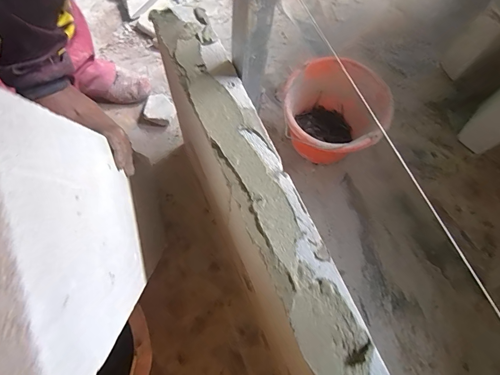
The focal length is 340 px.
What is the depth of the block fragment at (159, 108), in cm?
87.1
